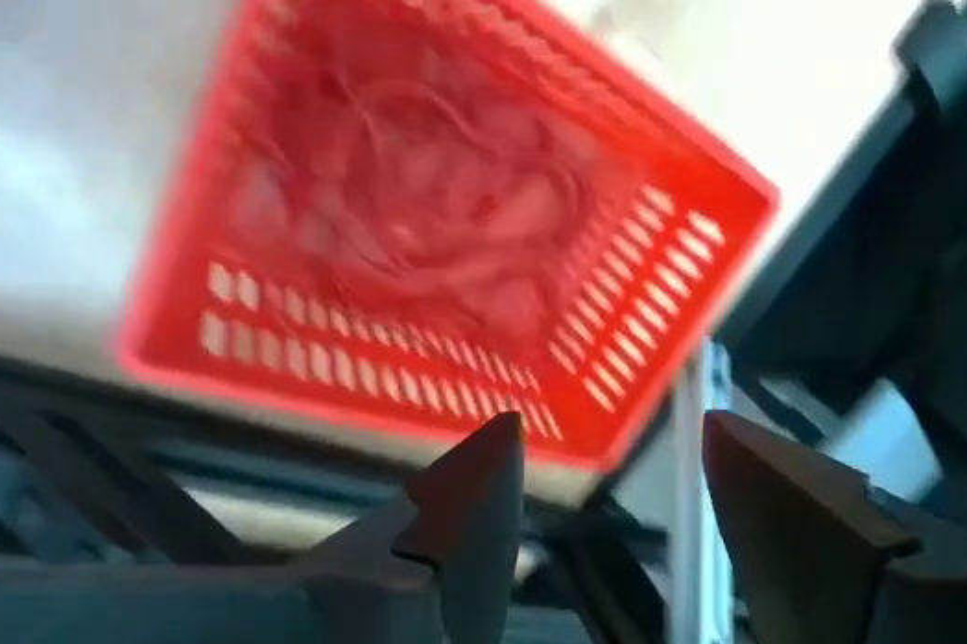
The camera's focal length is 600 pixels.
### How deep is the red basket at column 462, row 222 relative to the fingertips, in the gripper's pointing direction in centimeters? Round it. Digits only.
11

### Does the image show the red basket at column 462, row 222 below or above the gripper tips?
above

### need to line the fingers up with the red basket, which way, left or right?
left

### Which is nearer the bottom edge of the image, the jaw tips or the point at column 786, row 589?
the point at column 786, row 589

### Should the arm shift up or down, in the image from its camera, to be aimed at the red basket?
up

